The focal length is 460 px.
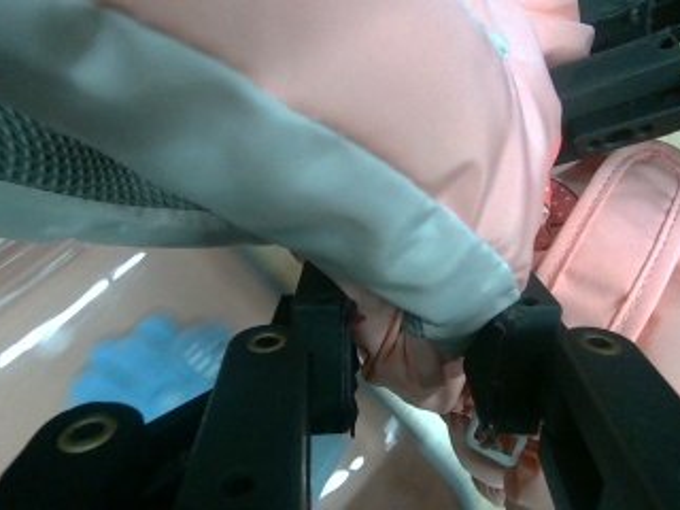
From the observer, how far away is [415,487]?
0.868 feet

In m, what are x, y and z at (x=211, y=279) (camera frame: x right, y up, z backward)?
(-0.074, -0.014, -0.272)

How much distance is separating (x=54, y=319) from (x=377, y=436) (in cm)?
19.0

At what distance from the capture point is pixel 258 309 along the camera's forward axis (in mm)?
272

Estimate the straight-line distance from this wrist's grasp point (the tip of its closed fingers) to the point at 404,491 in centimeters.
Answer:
19.9

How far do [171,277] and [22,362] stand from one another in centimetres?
8.5

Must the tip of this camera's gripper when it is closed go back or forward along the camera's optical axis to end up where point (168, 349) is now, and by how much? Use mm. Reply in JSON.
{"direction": "forward", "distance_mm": 147}

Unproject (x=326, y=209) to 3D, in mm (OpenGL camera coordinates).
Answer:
(-2, 6, -63)

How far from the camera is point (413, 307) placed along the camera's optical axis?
7.8 cm

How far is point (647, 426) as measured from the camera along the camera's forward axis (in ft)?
0.175

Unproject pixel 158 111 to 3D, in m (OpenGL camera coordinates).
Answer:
(-0.021, 0.017, -0.054)

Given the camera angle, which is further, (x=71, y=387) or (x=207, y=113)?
(x=71, y=387)

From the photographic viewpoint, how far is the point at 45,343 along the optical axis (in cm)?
25.2

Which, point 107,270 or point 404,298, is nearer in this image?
point 404,298

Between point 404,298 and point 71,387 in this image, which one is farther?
point 71,387

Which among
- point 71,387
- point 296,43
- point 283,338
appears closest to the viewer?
point 296,43

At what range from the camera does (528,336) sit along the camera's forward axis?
0.246 ft

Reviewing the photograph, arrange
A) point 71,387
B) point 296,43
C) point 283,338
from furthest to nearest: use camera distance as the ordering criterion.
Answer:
1. point 71,387
2. point 283,338
3. point 296,43

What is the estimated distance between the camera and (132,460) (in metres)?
0.058

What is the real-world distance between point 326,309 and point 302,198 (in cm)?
2.5

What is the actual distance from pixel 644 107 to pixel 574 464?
0.060m

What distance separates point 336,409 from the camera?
0.081 metres

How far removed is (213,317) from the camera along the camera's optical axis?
10.53 inches

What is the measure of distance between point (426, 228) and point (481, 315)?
0.023m

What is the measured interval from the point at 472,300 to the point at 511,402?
0.069 feet

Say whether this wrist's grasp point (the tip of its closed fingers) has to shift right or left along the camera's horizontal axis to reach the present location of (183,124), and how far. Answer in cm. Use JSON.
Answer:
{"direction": "left", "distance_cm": 3.4}

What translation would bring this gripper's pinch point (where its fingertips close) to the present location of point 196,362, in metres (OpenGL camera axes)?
(-0.095, -0.052, -0.148)
